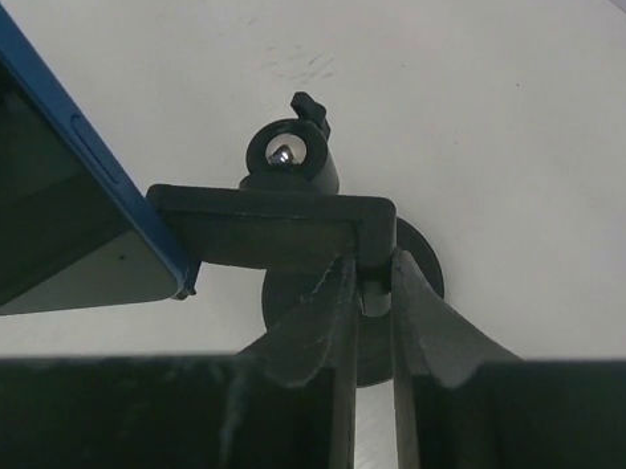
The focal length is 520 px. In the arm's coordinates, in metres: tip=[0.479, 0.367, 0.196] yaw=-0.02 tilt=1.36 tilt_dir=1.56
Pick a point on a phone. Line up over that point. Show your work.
Phone: pixel (55, 229)
Where the gripper would land: (374, 265)
Error right in the picture ≈ -0.066 m
Error up in the picture ≈ -0.007 m (as if seen from straight overhead; perspective puts the point's pixel above the landing spot)
Picture right, in the arm's axes = (cos(yaw), sin(yaw)) = (cos(-0.02), sin(-0.02)) = (1.000, -0.020)
Picture up, in the arm's axes = (-sin(yaw), cos(yaw)) = (0.020, 1.000)
Move = error right · picture right + error up · picture up = -0.066 · (1.000, -0.020) + (-0.007) · (0.020, 1.000) = (-0.066, -0.006) m
Target = tip + move = (0.479, 0.367) + (-0.066, -0.006) = (0.413, 0.361) m
Distance to move = √((-0.066)² + (-0.006)²) = 0.066 m
Lined up already (within 0.02 m)? 0.066 ≥ 0.02, so no
